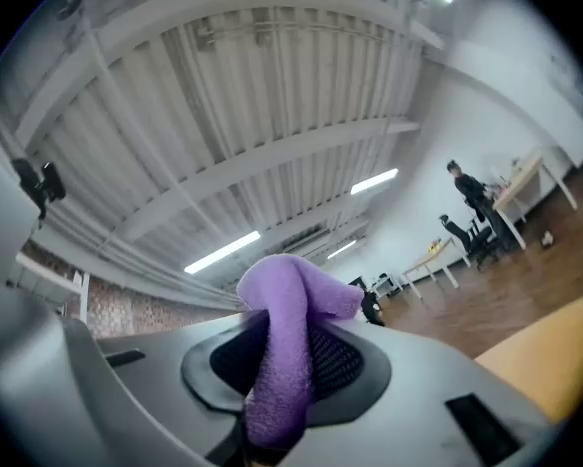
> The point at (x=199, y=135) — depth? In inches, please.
roughly 48.7 inches
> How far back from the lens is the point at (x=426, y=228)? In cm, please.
roughly 276.3 centimetres
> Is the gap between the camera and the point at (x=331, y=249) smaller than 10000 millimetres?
yes
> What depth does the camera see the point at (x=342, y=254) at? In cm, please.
roughly 493.2 centimetres
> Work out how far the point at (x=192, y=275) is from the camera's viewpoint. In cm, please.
roughly 279.9 centimetres
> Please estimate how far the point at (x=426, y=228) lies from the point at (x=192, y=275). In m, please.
roughly 5.266 metres
